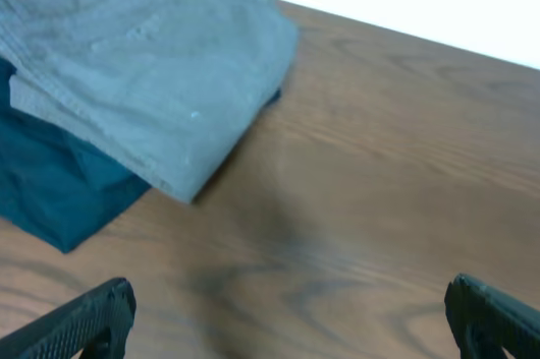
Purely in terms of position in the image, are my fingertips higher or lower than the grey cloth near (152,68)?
Lower
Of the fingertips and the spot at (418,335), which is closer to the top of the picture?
The fingertips
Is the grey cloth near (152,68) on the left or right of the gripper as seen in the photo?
left
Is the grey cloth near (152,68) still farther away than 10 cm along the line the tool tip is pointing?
Yes
